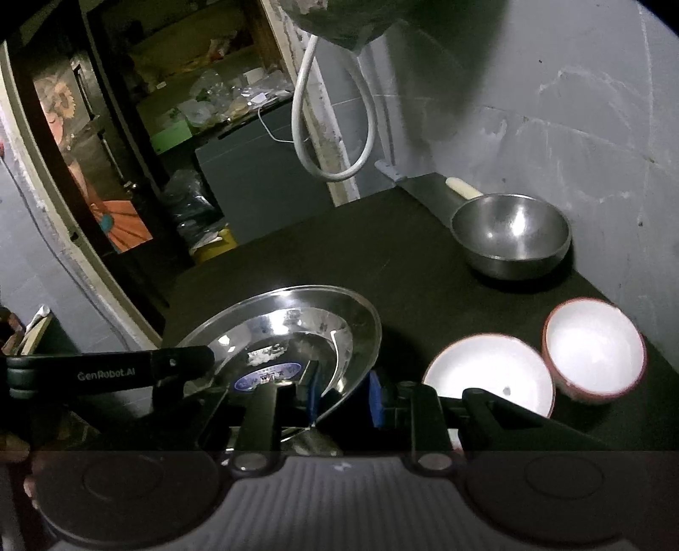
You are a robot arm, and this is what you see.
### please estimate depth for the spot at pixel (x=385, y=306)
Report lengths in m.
Its depth is about 0.313 metres.

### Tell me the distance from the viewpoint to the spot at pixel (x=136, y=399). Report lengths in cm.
I'd estimate 94.6 centimetres.

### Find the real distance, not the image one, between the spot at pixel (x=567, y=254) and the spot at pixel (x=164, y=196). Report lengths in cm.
Approximately 176.6 centimetres.

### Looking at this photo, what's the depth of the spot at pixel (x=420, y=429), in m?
I'd say 0.069 metres.

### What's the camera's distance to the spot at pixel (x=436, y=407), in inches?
The camera is 3.1 inches from the spot at pixel (x=436, y=407).

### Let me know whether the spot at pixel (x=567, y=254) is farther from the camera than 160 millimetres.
yes

